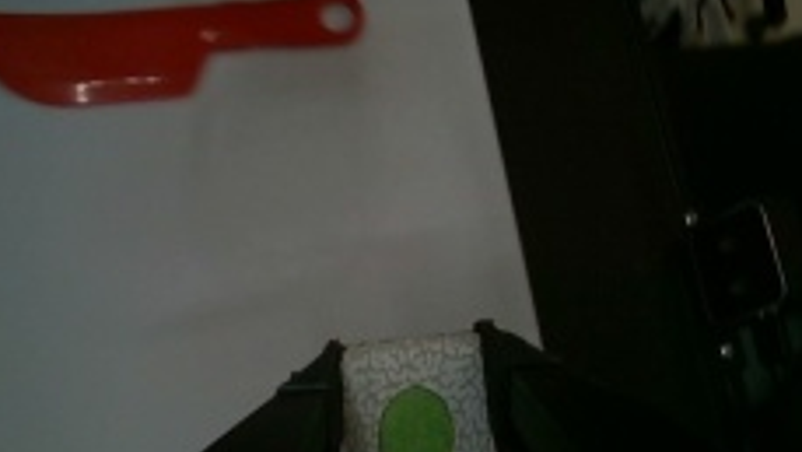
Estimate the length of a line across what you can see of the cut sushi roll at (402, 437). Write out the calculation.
True span ≈ 3.1 cm
Opposite edges: (349, 442), (489, 430)
Apparent span = √((489 - 349)² + (442 - 430)²) = 141 px
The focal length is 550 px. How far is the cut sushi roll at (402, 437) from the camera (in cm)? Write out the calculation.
Distance from the camera = focal length × true span / apparent span = 550 × 3.1 / 141 = 12.1 cm
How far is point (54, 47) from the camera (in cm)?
26.4
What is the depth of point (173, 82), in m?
0.272
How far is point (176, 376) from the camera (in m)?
0.249
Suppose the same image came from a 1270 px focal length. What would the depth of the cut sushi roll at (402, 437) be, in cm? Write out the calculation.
Distance from the camera = focal length × true span / apparent span = 1270 × 3.1 / 141 = 27.9 cm
